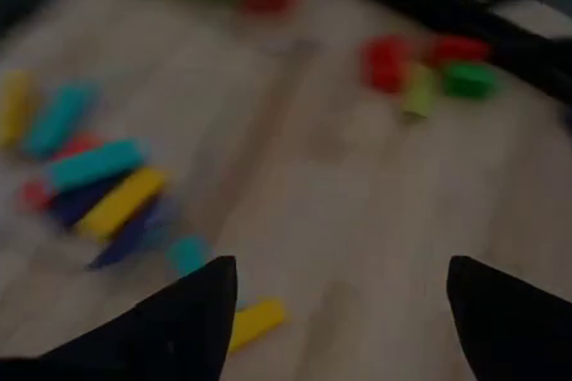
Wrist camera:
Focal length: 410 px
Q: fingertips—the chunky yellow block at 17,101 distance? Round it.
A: 14 in
